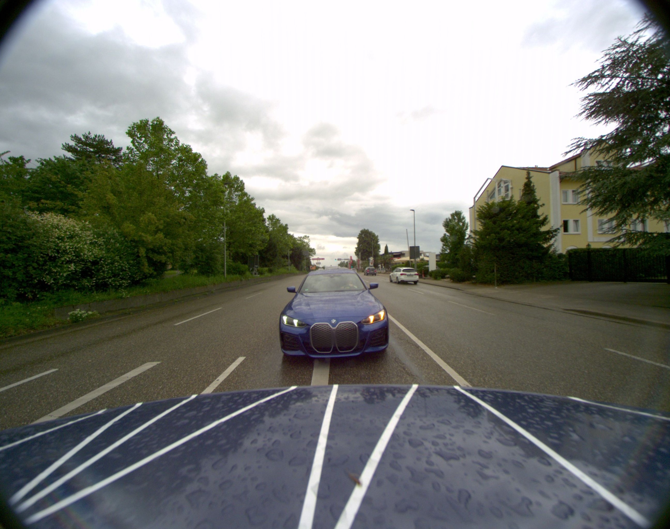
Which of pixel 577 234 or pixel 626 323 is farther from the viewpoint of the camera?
pixel 577 234

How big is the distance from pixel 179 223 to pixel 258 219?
13.7 m

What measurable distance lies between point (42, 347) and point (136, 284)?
7585mm

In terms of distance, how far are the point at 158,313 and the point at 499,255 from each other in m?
19.0

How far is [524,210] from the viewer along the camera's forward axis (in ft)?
56.2

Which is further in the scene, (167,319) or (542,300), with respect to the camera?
(542,300)

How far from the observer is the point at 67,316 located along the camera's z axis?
25.1 ft

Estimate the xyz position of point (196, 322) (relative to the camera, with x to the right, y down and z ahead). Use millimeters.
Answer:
(-4611, 1831, 7774)

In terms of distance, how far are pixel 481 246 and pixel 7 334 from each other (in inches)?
821

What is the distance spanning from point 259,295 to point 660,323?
16447 millimetres

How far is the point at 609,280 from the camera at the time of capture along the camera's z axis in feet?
44.2

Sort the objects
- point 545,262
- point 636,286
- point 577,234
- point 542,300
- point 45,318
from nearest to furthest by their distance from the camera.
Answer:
point 45,318, point 542,300, point 636,286, point 545,262, point 577,234

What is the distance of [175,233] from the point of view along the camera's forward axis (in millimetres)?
12171

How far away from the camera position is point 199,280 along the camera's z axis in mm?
16164

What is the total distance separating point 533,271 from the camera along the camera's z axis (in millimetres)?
15292

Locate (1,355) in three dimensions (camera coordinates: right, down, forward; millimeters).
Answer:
(-8014, 2116, 5627)

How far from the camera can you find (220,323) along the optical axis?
7510 millimetres

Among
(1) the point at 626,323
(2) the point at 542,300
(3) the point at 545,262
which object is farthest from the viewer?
(3) the point at 545,262

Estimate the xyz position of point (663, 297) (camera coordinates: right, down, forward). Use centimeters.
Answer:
(1273, 117, 914)

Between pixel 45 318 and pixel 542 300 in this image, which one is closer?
pixel 45 318

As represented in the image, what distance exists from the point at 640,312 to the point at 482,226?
10493mm

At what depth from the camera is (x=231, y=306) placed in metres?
10.8

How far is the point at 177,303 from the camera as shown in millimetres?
12390
